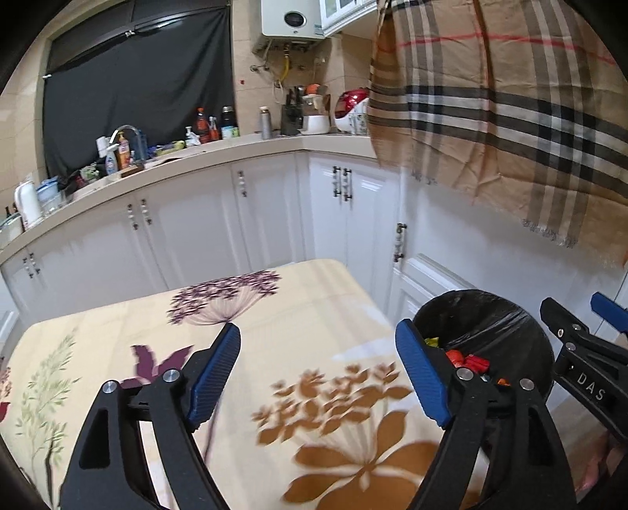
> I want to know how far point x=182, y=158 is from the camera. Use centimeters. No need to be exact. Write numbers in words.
Seventy-eight centimetres
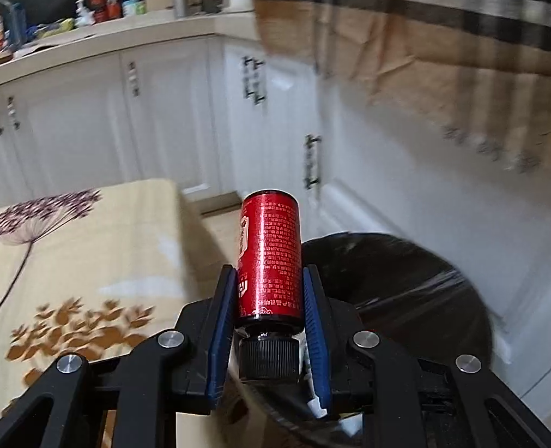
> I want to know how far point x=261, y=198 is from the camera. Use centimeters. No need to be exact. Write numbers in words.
Thirteen centimetres
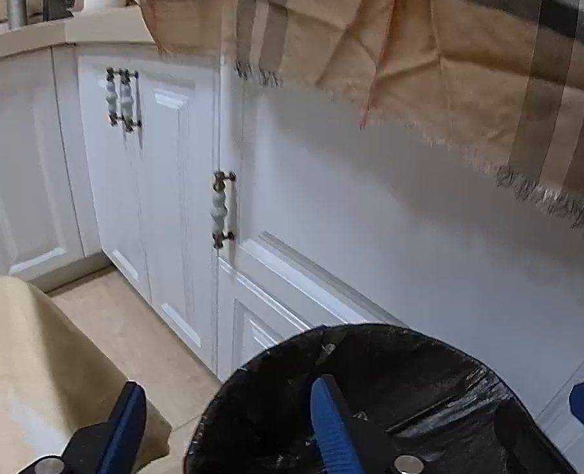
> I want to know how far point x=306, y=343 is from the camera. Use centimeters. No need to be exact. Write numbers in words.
Thirty-one centimetres
